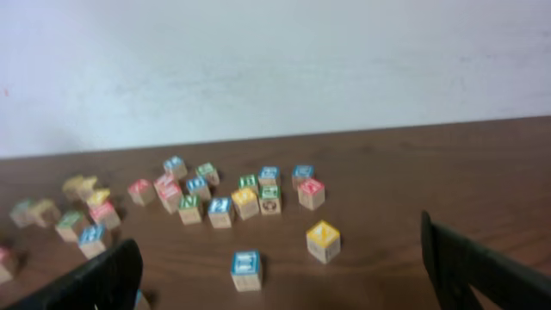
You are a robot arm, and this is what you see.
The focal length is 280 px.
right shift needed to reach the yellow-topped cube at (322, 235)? Yes.
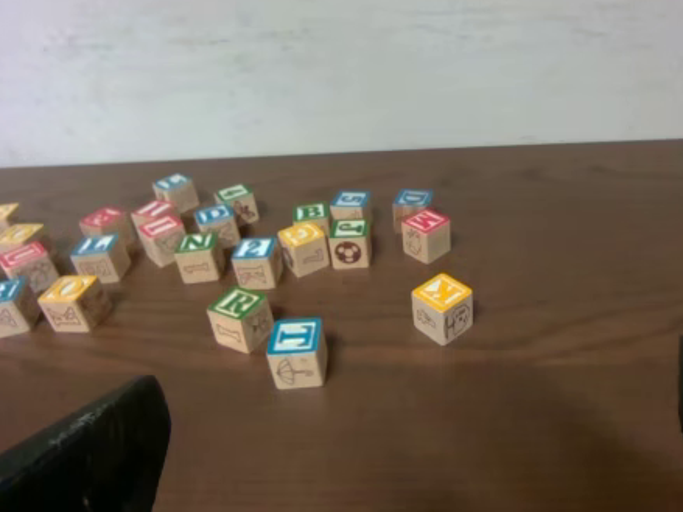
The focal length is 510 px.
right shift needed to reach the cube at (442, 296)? Yes.
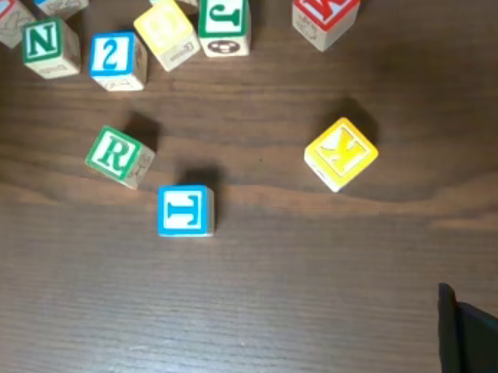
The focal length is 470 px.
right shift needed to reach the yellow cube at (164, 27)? No.
